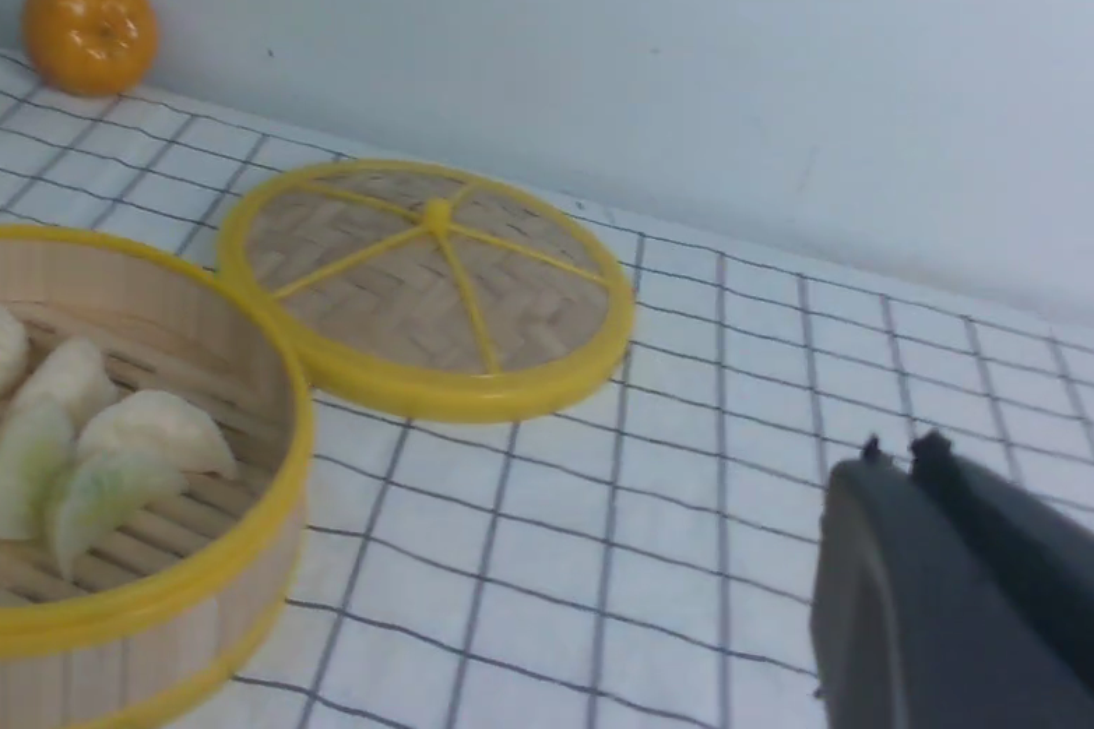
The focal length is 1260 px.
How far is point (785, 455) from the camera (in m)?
0.632
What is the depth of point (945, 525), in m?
0.096
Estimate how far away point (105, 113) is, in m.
0.819
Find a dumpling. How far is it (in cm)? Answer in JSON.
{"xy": [154, 423], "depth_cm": 48.4}
